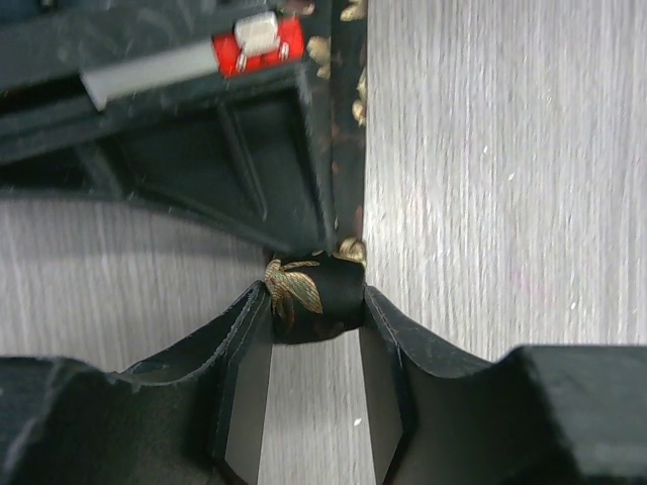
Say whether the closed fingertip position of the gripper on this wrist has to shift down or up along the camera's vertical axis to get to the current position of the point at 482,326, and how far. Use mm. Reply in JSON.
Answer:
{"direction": "down", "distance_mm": 23}

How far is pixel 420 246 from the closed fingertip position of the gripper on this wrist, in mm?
65

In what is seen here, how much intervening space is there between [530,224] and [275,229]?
0.133 m

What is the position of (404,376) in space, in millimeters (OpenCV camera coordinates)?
(15, 24, 72)

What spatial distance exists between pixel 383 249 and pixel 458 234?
38 mm

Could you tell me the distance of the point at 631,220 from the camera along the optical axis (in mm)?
205

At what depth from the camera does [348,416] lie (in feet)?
0.625

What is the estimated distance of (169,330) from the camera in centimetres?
17.5

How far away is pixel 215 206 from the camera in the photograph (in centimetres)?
12.6

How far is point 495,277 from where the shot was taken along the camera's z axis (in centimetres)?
19.6

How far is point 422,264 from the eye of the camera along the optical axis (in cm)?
19.0

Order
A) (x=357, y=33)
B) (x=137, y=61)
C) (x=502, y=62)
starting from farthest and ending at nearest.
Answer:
(x=502, y=62), (x=357, y=33), (x=137, y=61)

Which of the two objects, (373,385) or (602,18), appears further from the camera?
(602,18)

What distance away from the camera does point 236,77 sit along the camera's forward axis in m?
0.090

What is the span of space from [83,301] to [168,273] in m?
0.037

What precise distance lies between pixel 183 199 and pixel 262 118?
35 mm

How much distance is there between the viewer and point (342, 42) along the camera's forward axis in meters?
0.161

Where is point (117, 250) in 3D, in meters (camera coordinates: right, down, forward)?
(-0.088, 0.002, 0.169)

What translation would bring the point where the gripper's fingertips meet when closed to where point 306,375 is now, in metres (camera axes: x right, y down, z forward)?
(-0.005, 0.043, 0.036)

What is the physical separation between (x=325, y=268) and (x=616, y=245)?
6.53 inches

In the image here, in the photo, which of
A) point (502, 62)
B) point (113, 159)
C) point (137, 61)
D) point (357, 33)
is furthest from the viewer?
point (502, 62)

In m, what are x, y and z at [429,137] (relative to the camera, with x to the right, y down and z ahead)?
(0.049, -0.050, 0.185)

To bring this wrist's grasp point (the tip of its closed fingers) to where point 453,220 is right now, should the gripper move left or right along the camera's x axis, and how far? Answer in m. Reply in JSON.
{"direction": "right", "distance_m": 0.065}

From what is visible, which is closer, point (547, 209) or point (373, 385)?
point (373, 385)

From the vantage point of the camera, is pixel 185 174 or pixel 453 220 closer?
pixel 185 174

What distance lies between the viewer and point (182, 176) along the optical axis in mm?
116

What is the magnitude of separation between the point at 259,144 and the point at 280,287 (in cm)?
4.9
